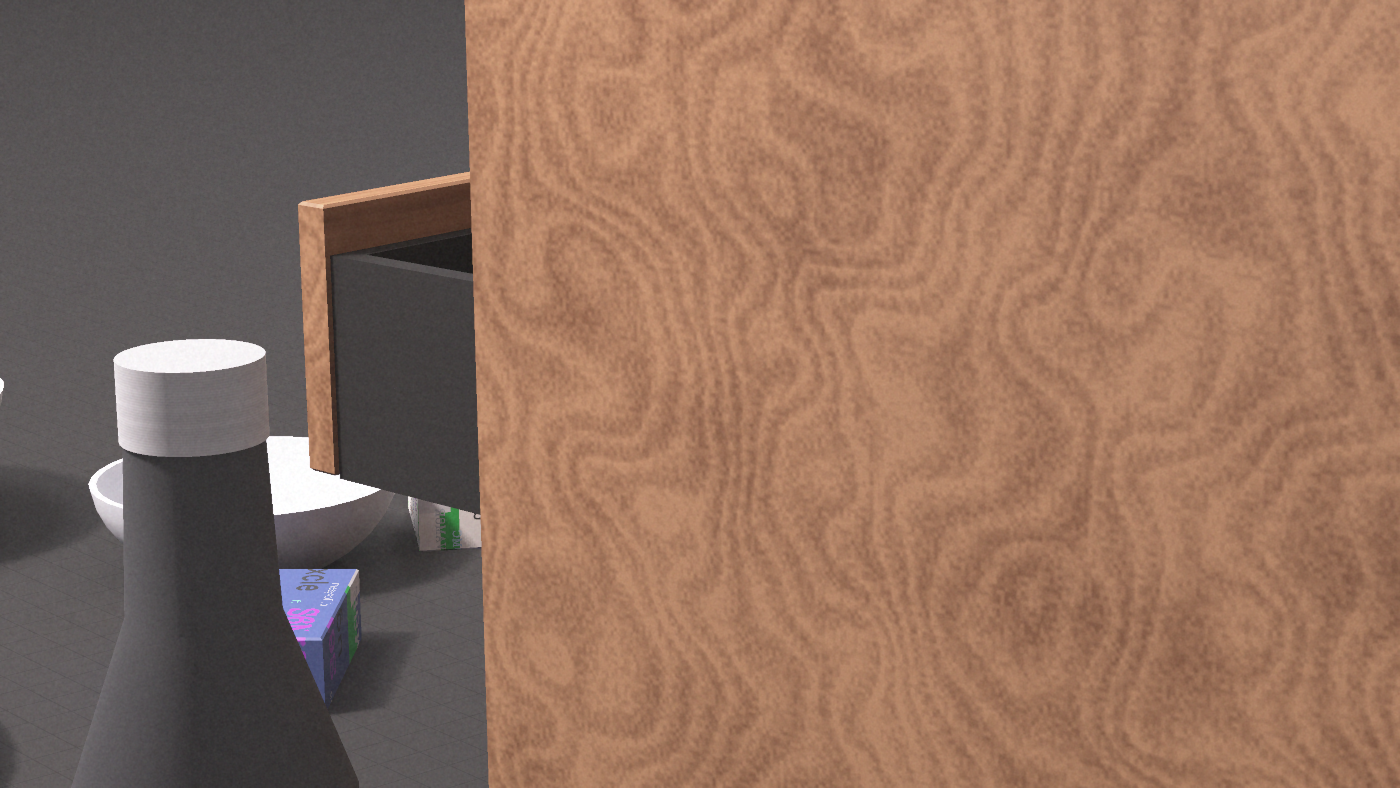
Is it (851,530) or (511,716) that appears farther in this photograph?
(511,716)

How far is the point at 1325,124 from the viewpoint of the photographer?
0.641 meters

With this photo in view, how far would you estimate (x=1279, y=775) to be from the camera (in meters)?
0.681

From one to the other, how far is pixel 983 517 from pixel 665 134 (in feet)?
0.448

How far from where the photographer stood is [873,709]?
76.3 cm

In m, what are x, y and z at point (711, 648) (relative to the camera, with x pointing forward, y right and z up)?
(0.799, 0.003, -0.070)

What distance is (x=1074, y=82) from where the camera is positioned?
2.242 ft

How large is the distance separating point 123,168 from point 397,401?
1409mm

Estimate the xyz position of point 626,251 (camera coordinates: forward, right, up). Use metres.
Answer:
(0.792, -0.020, 0.039)

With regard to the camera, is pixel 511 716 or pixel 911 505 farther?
pixel 511 716

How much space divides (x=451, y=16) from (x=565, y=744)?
8.126 feet

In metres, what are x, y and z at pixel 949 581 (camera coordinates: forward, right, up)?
(0.737, 0.063, -0.047)

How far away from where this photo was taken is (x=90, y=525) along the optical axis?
51.00 inches

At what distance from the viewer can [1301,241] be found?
0.650 meters

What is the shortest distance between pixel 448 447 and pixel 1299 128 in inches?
12.99

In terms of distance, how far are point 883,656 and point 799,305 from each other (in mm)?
94

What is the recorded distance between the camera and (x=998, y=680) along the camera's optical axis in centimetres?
73.2

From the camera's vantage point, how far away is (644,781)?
826 mm

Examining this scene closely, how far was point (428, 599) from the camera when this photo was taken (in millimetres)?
1185

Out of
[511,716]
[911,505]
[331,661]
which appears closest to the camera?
[911,505]

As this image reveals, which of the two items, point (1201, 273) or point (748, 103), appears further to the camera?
point (748, 103)

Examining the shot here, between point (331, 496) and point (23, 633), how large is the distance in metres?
0.168

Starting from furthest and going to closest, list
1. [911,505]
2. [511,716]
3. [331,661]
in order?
[331,661]
[511,716]
[911,505]
